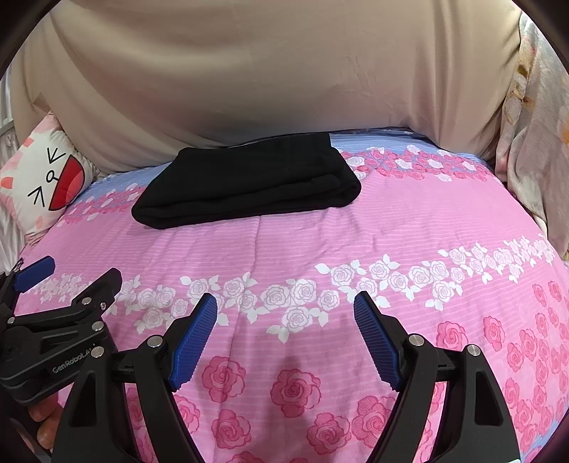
dist the pants at (249,185) to the spot at pixel (346,310): 181 millimetres
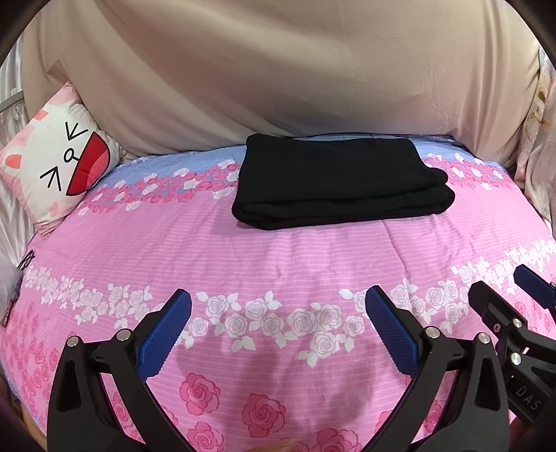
dist the spot at pixel (359,64) to the bed at (278,257): 339 millimetres
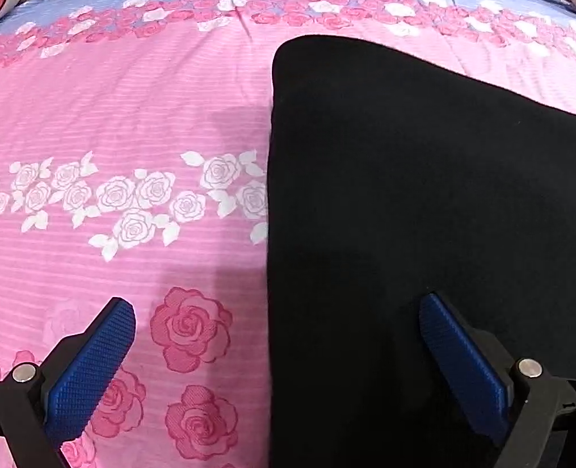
dist the spot at pixel (515,326) to the pink rose-print bedspread at (106,143): 246 millimetres
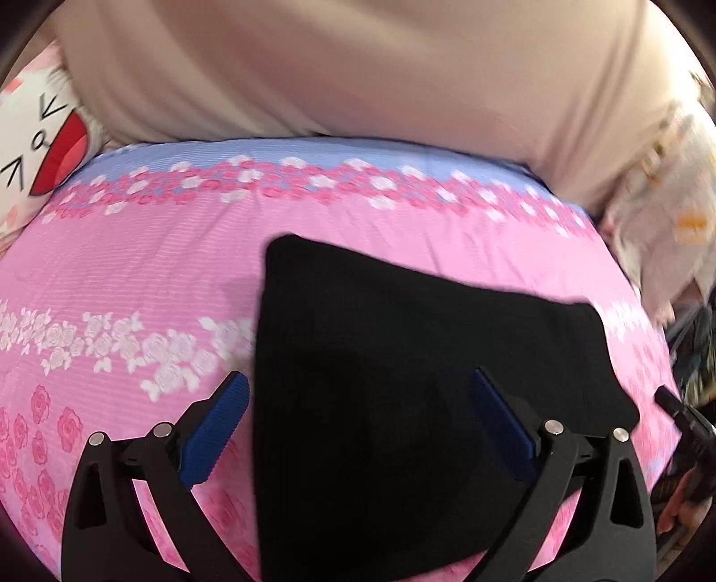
dist the spot at pixel (221,74) to the spot at pixel (398,194): 339 millimetres
